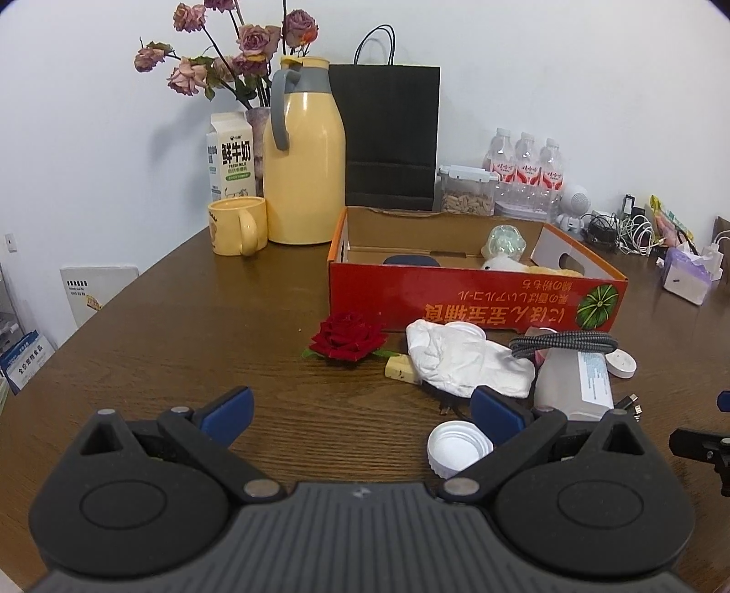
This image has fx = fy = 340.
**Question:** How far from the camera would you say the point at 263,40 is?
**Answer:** 42.3 cm

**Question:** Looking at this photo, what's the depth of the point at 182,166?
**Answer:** 73.0 cm

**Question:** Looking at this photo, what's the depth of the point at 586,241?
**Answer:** 69.2 cm

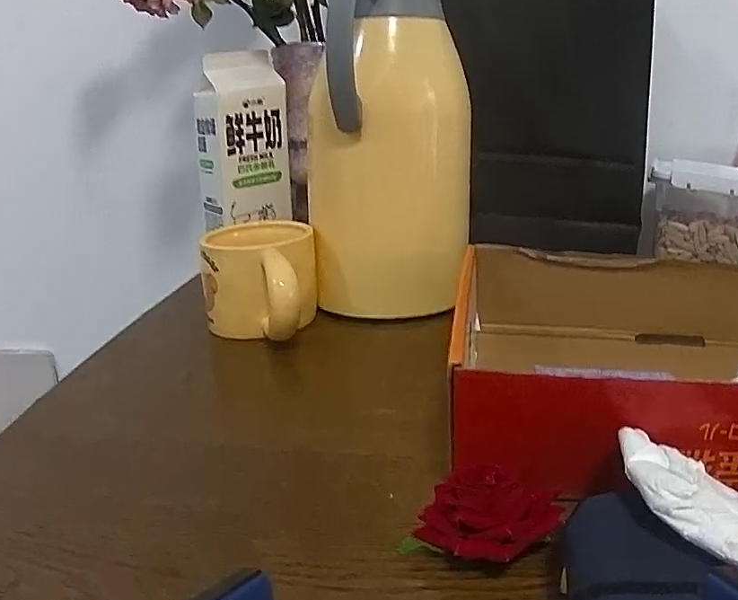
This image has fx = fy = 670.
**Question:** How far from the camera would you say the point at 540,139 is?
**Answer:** 63.5 cm

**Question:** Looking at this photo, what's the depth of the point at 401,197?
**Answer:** 53.6 cm

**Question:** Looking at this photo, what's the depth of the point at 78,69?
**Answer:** 83.1 cm

